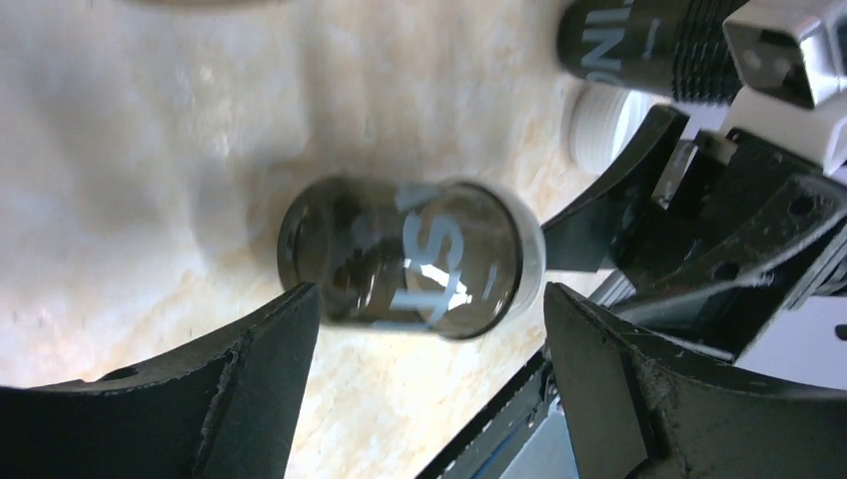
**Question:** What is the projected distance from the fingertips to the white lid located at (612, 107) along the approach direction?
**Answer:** 9.9 inches.

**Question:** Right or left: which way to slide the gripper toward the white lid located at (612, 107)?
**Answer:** Right.

